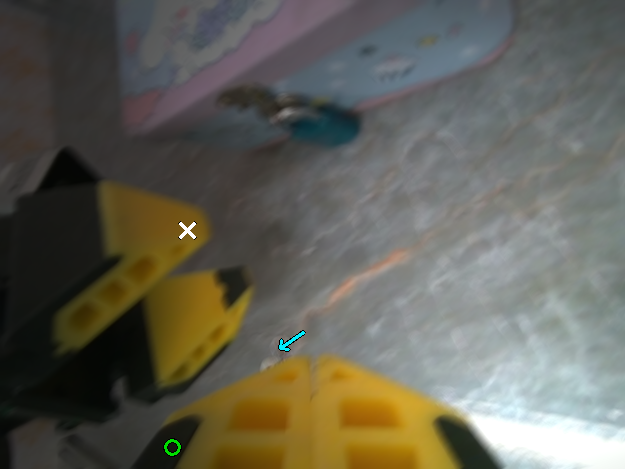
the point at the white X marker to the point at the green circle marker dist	9.4 cm.
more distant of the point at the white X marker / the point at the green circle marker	The point at the white X marker.
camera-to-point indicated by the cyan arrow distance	23.1 cm.
